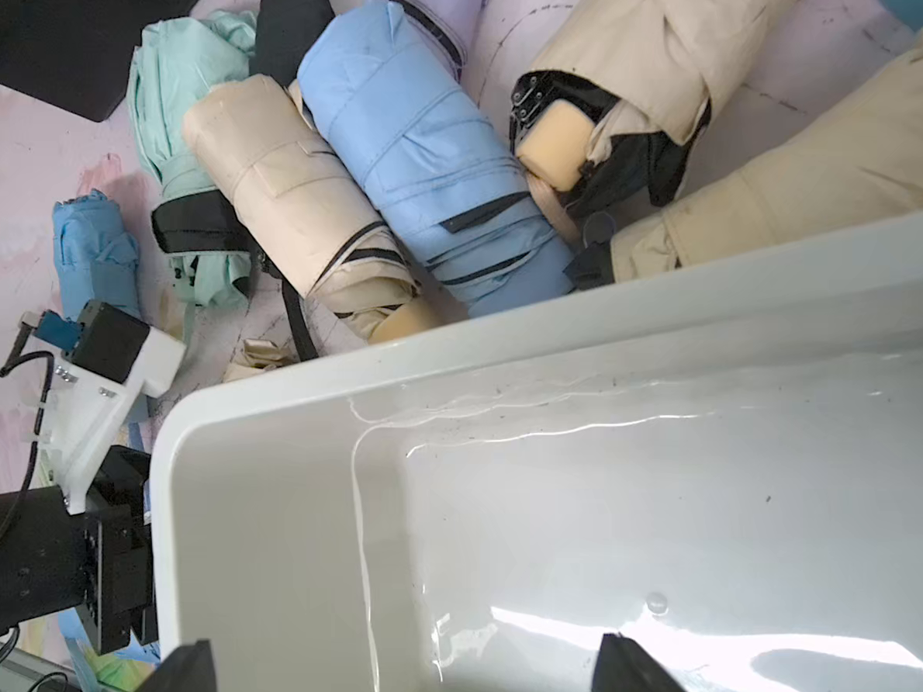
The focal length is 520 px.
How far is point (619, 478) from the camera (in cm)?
24.5
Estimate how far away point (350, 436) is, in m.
0.27
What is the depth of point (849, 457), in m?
0.20
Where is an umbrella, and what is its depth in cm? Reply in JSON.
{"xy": [418, 145], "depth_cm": 23.4}
